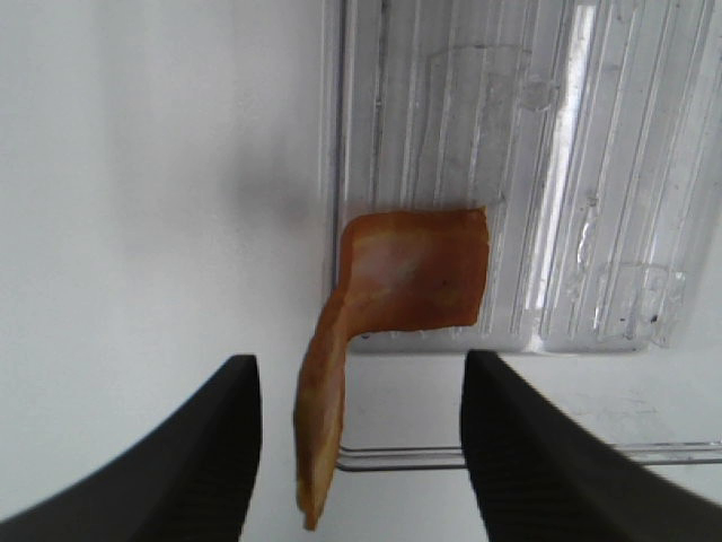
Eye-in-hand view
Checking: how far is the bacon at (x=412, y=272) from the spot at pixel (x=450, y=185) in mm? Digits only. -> 32
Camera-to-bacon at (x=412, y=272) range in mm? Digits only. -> 187
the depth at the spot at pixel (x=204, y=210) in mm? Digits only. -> 179
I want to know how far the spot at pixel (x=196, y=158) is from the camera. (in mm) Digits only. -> 173
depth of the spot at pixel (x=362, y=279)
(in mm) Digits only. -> 185
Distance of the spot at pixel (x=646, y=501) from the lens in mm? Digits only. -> 66
